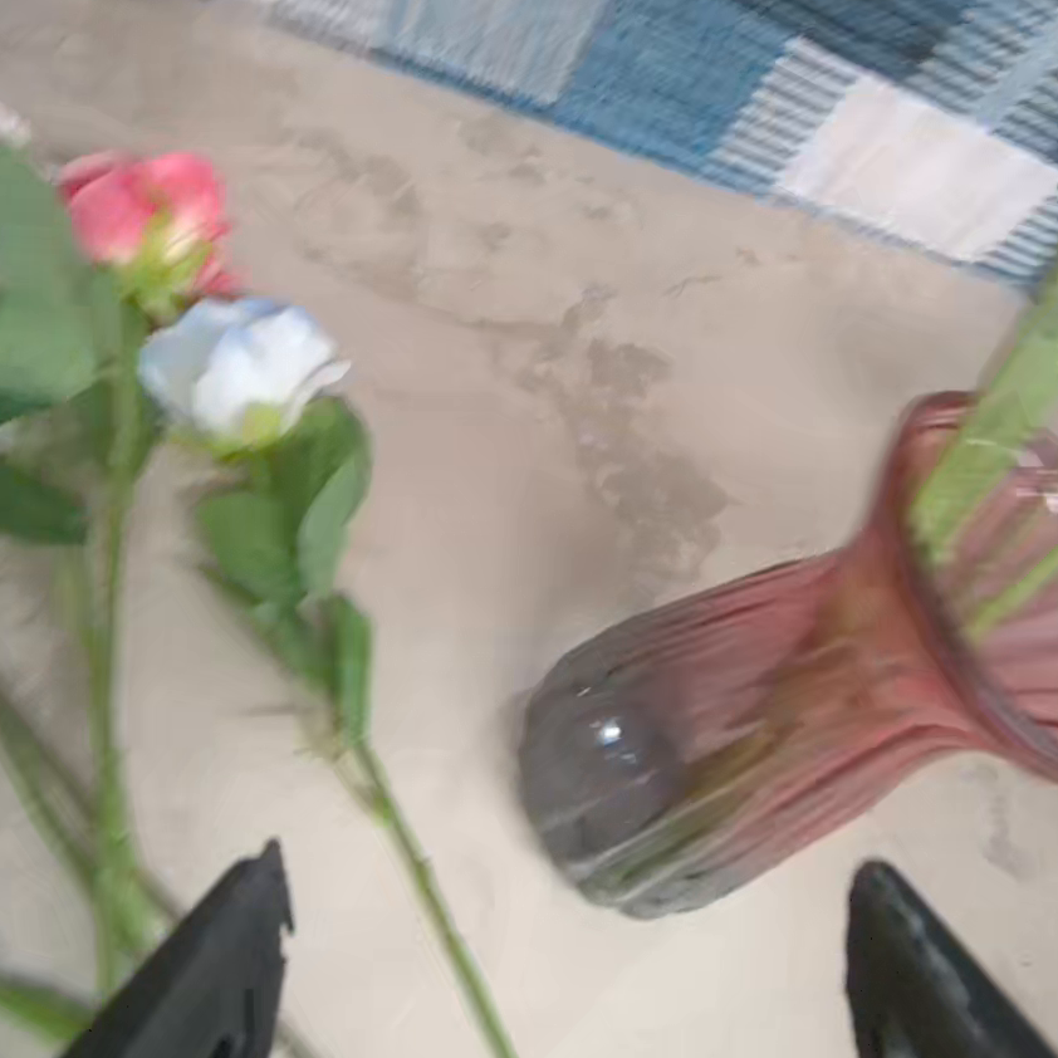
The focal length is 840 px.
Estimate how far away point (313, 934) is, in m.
0.29
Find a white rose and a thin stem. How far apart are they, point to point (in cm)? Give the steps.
White rose: pixel (233, 370), depth ≈ 32.1 cm
Thin stem: pixel (367, 762), depth ≈ 31.9 cm
Offset across the image ≈ 14.8 cm
Depth offset = 32.1 − 31.9 = 0.2 cm
Straight-line distance = √(offset across the image² + depth offset²) = √(14.8² + 0.2²) = 14.8 cm
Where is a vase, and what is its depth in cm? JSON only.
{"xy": [735, 720], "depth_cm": 26.5}
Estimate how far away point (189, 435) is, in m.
0.34
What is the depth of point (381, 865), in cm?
30.7
